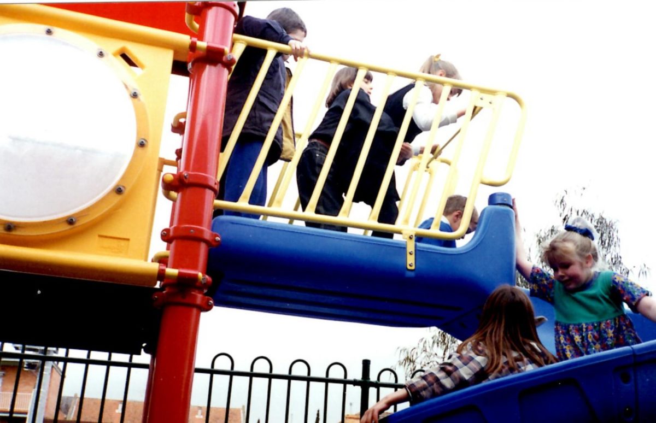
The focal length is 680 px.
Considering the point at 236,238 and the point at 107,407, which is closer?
the point at 236,238

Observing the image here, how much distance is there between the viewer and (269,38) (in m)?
2.96

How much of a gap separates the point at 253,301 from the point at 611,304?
5.05ft

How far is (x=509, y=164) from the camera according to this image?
300cm

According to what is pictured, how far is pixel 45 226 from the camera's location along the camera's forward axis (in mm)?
2082

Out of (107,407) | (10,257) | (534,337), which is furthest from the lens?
(107,407)

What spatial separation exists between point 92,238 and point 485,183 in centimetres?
169

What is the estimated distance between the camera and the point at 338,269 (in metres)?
2.67

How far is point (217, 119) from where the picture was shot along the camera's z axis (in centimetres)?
239

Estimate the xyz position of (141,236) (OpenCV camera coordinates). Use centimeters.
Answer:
(-59, 8, 217)

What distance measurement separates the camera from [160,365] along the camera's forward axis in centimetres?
207

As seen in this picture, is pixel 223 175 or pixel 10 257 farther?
pixel 223 175

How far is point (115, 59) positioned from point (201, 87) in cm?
30

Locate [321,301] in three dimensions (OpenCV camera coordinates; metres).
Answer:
(-0.03, 0.39, 2.91)

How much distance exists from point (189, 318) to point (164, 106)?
0.72 m

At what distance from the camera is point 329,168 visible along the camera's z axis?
118 inches

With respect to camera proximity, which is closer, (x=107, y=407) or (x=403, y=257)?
(x=403, y=257)

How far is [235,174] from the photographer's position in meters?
2.82

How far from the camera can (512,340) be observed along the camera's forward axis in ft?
7.77

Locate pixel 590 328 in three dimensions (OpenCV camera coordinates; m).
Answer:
(1.13, 0.51, 2.94)

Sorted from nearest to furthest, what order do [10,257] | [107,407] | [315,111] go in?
[10,257], [315,111], [107,407]

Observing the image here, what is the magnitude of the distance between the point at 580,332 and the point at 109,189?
6.74ft

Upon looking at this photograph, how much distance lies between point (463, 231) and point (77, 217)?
1536 mm
